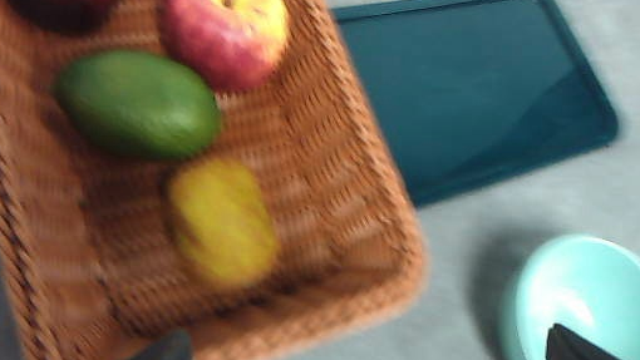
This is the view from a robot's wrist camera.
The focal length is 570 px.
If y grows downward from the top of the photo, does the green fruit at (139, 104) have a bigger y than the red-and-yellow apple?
yes
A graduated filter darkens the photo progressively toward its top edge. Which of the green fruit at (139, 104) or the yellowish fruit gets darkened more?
the green fruit
